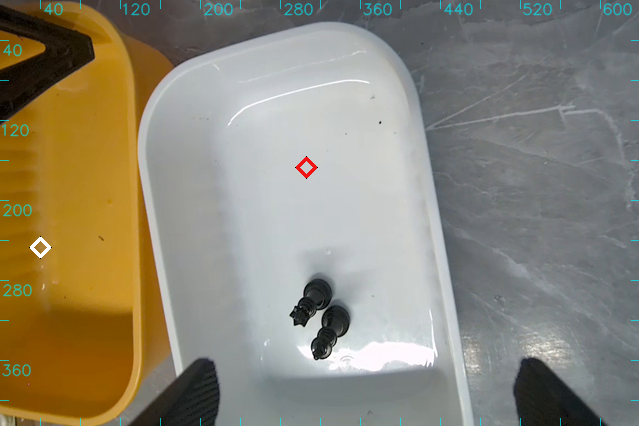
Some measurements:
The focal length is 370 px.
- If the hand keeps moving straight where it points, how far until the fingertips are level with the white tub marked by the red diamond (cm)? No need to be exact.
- About 17 centimetres along the axis.
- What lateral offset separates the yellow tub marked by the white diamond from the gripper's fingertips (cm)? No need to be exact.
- Maybe 26 centimetres to the left.
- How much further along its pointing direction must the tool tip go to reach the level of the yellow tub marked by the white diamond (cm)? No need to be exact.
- The yellow tub marked by the white diamond: 18 centimetres.
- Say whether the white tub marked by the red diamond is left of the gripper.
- yes
